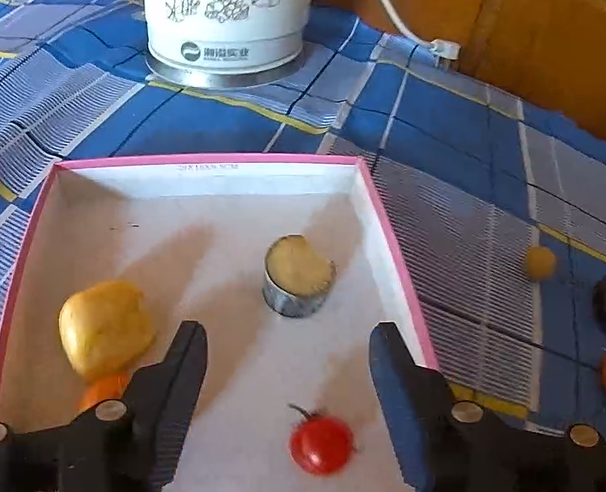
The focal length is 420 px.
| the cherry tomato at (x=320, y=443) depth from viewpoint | 14.7cm |
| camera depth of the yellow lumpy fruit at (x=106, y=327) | 15.9cm |
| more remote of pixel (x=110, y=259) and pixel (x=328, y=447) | Pixel (x=110, y=259) |
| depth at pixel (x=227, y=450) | 15.9cm |
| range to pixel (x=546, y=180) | 32.5cm |
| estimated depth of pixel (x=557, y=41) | 37.2cm |
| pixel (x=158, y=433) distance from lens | 7.1cm |
